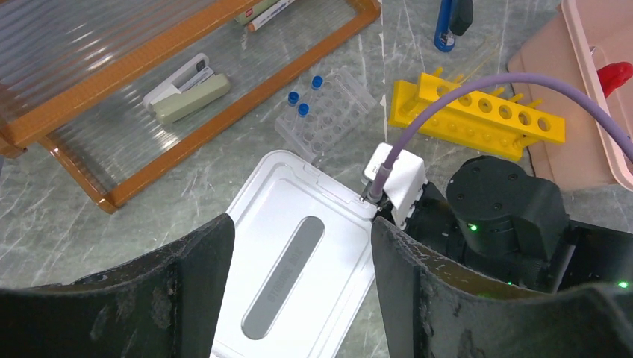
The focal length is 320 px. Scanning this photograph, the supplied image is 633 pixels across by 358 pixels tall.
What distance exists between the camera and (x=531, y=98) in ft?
1.727

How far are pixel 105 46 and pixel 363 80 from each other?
0.373 meters

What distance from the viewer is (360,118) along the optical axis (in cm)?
49.8

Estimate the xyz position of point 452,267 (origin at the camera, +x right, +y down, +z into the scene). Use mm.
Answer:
(37, 23, 86)

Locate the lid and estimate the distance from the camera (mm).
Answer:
(291,261), 433 mm

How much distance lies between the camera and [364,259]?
45.3 cm

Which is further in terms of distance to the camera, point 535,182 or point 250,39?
point 250,39

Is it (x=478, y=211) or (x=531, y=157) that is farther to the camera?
(x=531, y=157)

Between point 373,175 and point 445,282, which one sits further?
point 373,175

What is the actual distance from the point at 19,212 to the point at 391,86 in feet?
1.760

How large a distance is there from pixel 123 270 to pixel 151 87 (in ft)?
1.405

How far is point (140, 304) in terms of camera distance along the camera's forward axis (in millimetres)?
69

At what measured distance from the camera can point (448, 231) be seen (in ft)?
0.992

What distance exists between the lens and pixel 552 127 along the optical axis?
1.486 feet

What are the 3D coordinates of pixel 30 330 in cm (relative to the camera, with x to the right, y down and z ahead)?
(-4.2, 2.2, 4.7)

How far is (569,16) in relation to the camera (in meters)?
0.435

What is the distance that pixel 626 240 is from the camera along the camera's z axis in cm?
22.7

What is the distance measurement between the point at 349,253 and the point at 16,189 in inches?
16.81
